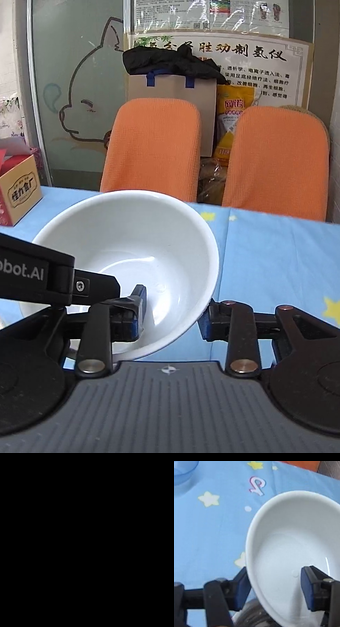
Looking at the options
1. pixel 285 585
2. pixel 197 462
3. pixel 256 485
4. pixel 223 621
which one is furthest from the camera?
pixel 256 485

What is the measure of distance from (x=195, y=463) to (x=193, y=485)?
0.143ft

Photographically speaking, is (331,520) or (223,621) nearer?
(223,621)

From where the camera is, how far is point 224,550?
312mm

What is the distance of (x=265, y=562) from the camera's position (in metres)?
0.154

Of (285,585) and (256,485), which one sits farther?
(256,485)

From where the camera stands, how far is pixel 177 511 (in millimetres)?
320

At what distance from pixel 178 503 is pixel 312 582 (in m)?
0.286

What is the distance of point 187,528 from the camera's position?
1.018ft

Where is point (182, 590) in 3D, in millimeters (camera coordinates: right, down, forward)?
(-37, 23, 95)

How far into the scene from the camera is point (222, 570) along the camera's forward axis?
11.56 inches

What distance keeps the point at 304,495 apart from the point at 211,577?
0.188 meters

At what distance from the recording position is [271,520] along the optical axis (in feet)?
0.487

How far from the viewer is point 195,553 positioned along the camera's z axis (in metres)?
0.293

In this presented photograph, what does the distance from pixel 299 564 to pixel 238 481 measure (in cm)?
28.7

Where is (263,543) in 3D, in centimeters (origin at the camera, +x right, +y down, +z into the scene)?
(0.5, 0.0, 15.5)

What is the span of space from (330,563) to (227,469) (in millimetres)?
325

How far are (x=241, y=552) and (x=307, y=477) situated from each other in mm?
299

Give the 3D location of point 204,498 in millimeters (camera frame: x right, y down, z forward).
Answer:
(-95, -78, 354)

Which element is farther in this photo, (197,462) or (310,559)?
(197,462)

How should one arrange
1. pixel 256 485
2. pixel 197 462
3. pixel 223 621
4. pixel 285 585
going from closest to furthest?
pixel 223 621 → pixel 285 585 → pixel 197 462 → pixel 256 485

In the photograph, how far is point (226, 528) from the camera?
13.22 inches

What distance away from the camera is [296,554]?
167 mm
